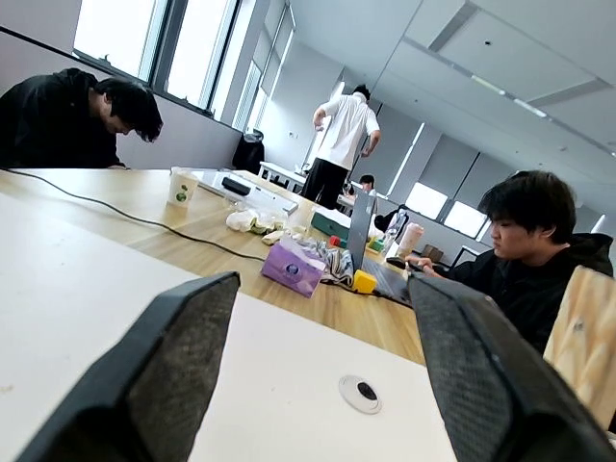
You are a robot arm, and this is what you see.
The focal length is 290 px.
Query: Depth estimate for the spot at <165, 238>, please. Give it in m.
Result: Approximately 0.493 m.
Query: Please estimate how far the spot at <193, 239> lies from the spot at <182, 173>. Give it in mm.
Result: Approximately 210 mm.
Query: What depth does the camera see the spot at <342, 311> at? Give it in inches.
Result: Approximately 20.7 in.
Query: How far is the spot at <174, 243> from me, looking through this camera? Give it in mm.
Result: Approximately 489 mm.
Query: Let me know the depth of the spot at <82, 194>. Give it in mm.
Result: Approximately 507 mm.
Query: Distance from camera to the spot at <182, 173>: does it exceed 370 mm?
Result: Yes.
